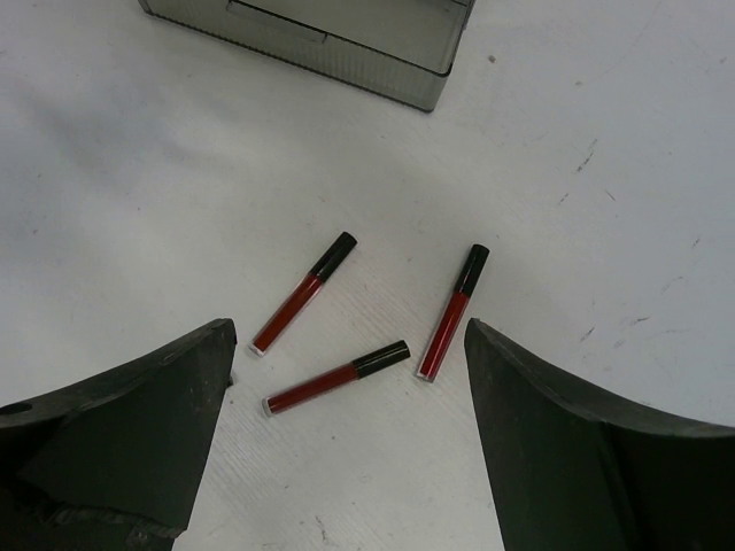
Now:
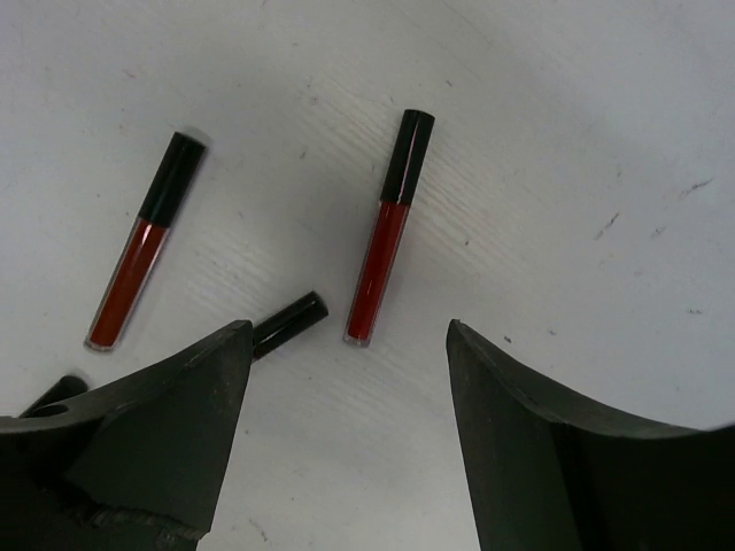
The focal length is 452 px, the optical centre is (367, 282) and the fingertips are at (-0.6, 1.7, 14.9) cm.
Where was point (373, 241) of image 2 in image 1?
[444, 315]
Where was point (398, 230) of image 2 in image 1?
[460, 311]
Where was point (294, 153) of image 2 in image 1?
[404, 257]
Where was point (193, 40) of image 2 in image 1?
[361, 190]
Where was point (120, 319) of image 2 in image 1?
[274, 335]
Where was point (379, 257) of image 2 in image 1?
[447, 325]
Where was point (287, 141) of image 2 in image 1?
[402, 250]
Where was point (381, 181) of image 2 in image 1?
[453, 282]
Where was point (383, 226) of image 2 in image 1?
[451, 307]
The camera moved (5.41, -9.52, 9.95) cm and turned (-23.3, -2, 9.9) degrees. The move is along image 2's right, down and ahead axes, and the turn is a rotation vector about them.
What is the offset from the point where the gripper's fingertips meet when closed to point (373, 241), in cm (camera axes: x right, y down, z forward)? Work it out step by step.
In image 1: (444, 315)
Lens distortion: small
Corrected for the turn = (444, 315) rotated by (23.3, 2, -9.9) degrees = (454, 109)
Shift in y = 109 − 241 = -132 px
Pixels from centre = 109 − 282 = -173 px
Depth = (focal length × move down − pixels from centre × move ahead) ÷ shift = (452 × (-9.52) − (-173) × 9.95) ÷ (-132) = (-4303.04 − (-1721.35)) ÷ (-132) = -2581.69 ÷ (-132) = 19.6 cm
Right of the camera = (x − centre x) × depth ÷ focal length = (373 − 367) × 19.6 ÷ 452 = 0.3 cm
Down from the camera = (y − centre y) × depth ÷ focal length = (241 − 282) × 19.6 ÷ 452 = -1.8 cm
Offset = (right, down, depth) − fingertips = (0.3, -1.8, 19.6) − (-0.6, 1.7, 14.9) = (0.9, -3.5, 4.7) cm
If I closed now, would that point be between the fingertips? no
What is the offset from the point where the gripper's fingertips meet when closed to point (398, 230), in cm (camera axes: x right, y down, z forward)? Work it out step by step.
In image 1: (460, 311)
Lens distortion: small
Corrected for the turn = (460, 311) rotated by (23.3, 2, -9.9) degrees = (471, 101)
Shift in y = 101 − 230 = -129 px
Pixels from centre = 101 − 282 = -181 px
Depth = (focal length × move down − pixels from centre × move ahead) ÷ shift = (452 × (-9.52) − (-181) × 9.95) ÷ (-129) = (-4303.04 − (-1800.95)) ÷ (-129) = -2502.09 ÷ (-129) = 19.4 cm
Right of the camera = (x − centre x) × depth ÷ focal length = (398 − 367) × 19.4 ÷ 452 = 1.3 cm
Down from the camera = (y − centre y) × depth ÷ focal length = (230 − 282) × 19.4 ÷ 452 = -2.2 cm
Offset = (right, down, depth) − fingertips = (1.3, -2.2, 19.4) − (-0.6, 1.7, 14.9) = (1.9, -3.9, 4.5) cm
If I closed now, would that point be between the fingertips? no
